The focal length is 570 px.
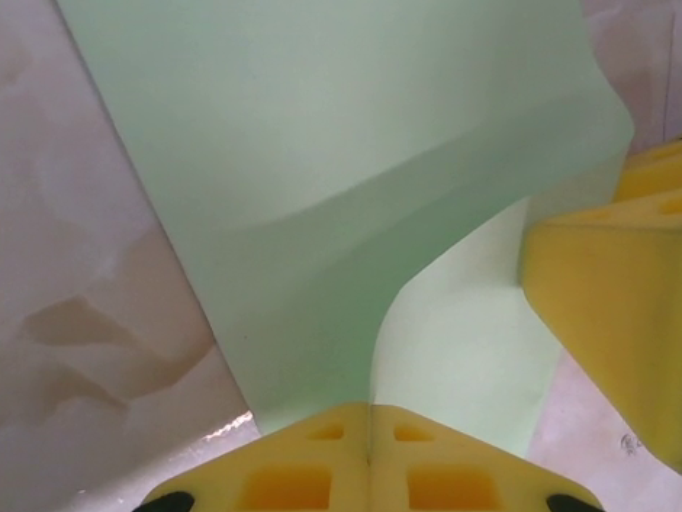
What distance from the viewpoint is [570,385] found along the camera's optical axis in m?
0.139

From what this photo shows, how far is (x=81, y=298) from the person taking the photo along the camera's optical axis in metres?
0.090

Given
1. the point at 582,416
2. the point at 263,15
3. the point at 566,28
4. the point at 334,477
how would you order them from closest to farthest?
the point at 334,477 < the point at 263,15 < the point at 566,28 < the point at 582,416

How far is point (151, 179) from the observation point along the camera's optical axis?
0.294ft

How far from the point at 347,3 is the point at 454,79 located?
0.026 m

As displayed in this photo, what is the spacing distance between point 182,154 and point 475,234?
60 millimetres

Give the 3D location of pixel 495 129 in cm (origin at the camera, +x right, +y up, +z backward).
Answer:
(3.2, 2.6, -11.4)

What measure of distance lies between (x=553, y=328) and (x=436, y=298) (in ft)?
0.077

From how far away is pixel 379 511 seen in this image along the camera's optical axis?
0.062m

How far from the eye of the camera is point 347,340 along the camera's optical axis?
0.111 meters

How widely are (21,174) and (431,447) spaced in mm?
69

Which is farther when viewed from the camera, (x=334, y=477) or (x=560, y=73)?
(x=560, y=73)

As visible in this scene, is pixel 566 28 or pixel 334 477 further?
pixel 566 28

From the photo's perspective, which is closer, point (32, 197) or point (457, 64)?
point (32, 197)

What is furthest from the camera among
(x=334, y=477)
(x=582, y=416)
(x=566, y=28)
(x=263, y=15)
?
(x=582, y=416)

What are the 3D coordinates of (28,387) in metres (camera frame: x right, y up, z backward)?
(-0.047, -0.020, -0.090)

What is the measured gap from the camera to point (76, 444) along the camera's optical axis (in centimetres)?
9.4

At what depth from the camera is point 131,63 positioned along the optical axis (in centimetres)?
8.4

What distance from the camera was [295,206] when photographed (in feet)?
0.329

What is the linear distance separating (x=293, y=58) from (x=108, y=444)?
0.232 feet

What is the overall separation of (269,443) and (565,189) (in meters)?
0.083

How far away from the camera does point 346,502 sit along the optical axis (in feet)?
0.211

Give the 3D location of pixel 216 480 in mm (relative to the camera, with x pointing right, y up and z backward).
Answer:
(-14, -26, -69)
